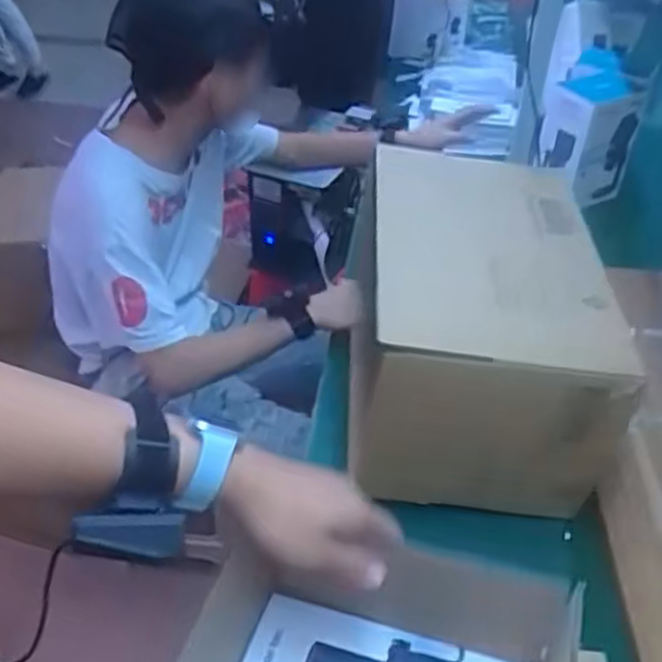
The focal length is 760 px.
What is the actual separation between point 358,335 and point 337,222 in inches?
20.03

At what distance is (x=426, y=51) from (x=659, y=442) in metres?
1.370

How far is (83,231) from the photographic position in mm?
1180

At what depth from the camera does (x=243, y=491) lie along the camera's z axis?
19.76 inches

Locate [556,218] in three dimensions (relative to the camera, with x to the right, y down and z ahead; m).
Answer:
(0.310, -0.155, 1.075)

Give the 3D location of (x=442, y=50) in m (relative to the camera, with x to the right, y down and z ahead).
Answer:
(0.292, -0.734, 2.059)

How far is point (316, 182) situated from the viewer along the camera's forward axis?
152.0cm

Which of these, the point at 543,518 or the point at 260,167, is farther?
the point at 260,167

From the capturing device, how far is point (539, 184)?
1085 mm

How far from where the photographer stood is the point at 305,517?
521mm

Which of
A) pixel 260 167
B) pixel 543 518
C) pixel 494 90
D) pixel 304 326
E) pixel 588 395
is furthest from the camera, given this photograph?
pixel 494 90

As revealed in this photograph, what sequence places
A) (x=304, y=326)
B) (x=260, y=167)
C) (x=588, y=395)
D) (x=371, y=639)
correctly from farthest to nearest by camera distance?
1. (x=260, y=167)
2. (x=304, y=326)
3. (x=588, y=395)
4. (x=371, y=639)

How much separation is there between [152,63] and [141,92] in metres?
0.100

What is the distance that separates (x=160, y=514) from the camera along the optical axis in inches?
18.88

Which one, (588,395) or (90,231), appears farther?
(90,231)

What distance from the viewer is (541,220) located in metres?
1.096

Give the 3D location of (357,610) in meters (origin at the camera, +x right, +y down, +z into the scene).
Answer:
(0.023, 0.248, 0.667)

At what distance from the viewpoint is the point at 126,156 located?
1.140 meters

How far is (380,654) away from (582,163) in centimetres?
114.1

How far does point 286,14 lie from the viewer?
1.167m

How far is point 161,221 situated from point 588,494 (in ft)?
2.489

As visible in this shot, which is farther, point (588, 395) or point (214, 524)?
point (214, 524)

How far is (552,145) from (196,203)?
0.708m
